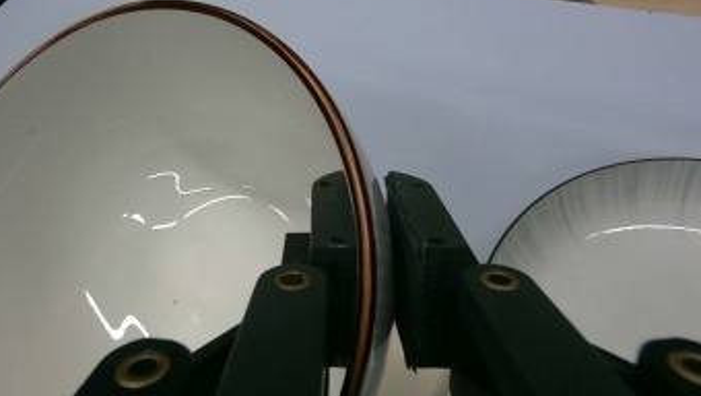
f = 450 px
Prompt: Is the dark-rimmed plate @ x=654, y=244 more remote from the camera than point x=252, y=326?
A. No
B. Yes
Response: B. Yes

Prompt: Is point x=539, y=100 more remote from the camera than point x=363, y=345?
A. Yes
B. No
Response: A. Yes

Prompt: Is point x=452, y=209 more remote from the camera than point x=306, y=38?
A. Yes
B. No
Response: B. No

